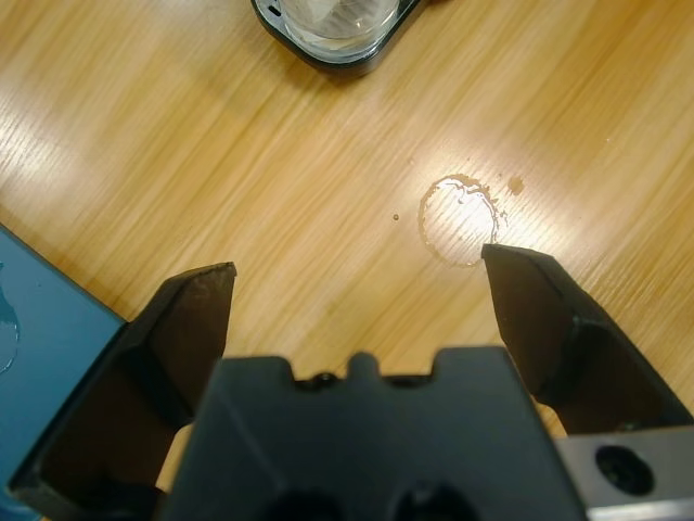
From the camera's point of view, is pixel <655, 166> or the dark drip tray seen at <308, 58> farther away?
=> pixel <655, 166>
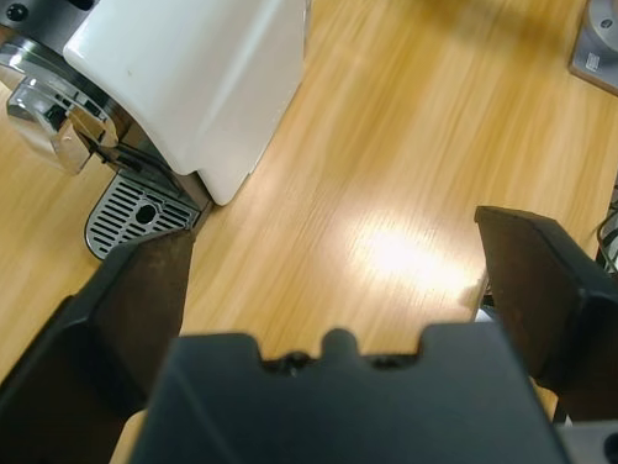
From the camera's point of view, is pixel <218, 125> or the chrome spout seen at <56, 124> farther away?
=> pixel <218, 125>
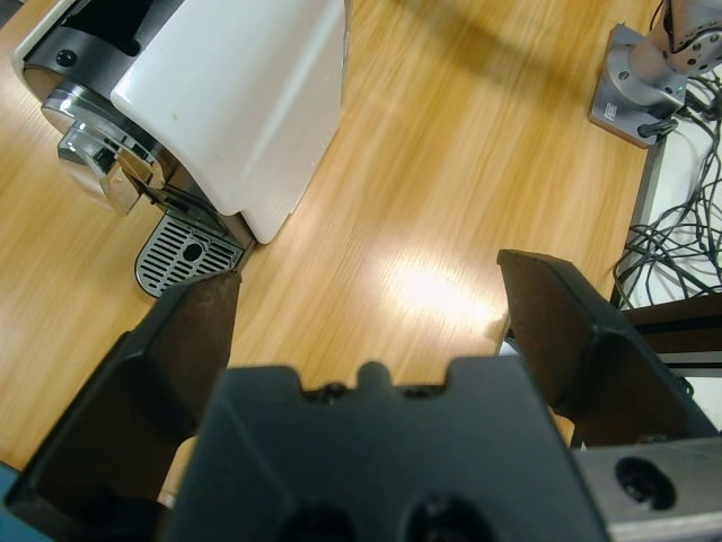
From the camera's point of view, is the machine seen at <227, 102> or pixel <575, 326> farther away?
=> machine seen at <227, 102>
